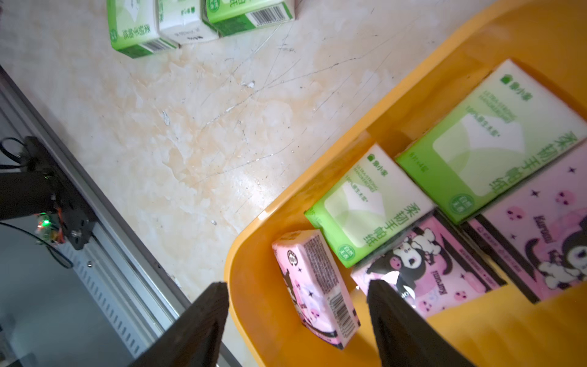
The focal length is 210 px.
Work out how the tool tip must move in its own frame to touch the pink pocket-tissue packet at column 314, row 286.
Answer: right: 0.5 inches, then down: 1.4 inches, then forward: 1.3 inches
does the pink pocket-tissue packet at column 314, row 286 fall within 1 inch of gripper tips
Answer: no
